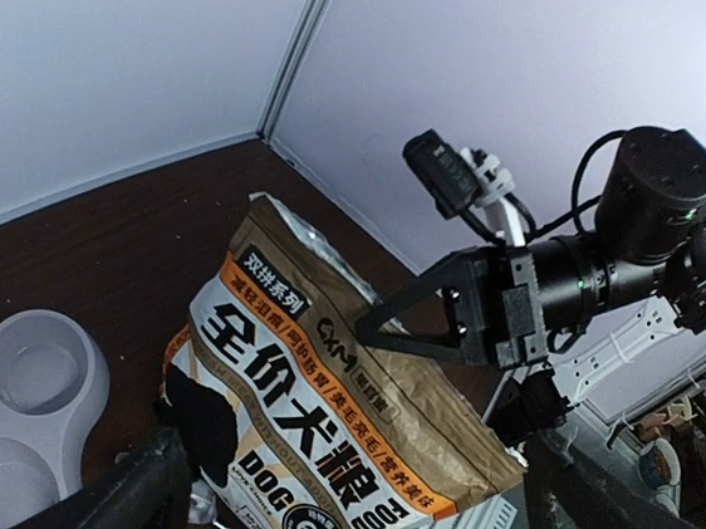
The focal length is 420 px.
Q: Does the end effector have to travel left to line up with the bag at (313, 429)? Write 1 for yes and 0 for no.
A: 1
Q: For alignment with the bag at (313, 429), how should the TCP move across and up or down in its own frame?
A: 3.1 cm left, 14.8 cm down
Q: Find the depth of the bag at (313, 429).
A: 27.5 cm
